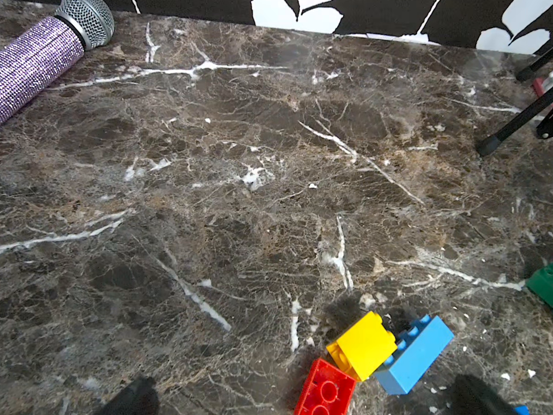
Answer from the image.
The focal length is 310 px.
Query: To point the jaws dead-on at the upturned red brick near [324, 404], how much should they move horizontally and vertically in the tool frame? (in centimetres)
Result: right by 1.8 cm, down by 12.7 cm
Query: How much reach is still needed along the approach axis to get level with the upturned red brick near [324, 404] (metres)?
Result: approx. 0.078 m
